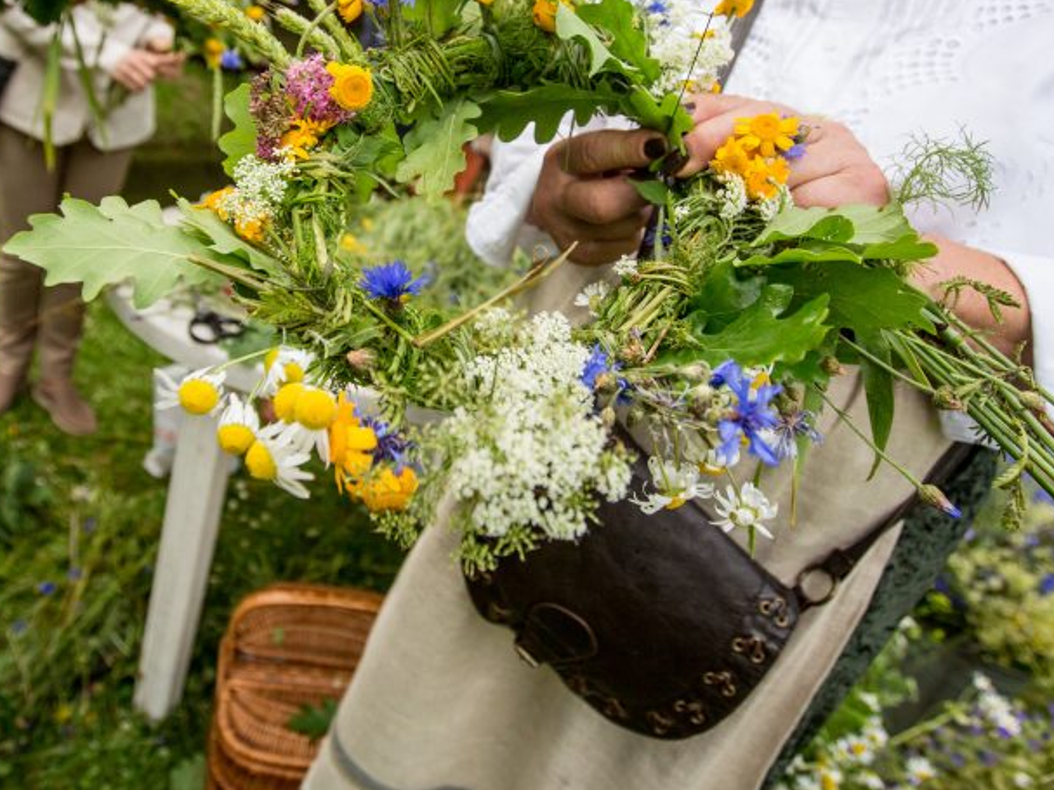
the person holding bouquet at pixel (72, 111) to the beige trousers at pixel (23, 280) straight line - 0.46m
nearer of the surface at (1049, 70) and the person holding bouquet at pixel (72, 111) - the surface at (1049, 70)
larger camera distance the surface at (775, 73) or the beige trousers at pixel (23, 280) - the beige trousers at pixel (23, 280)
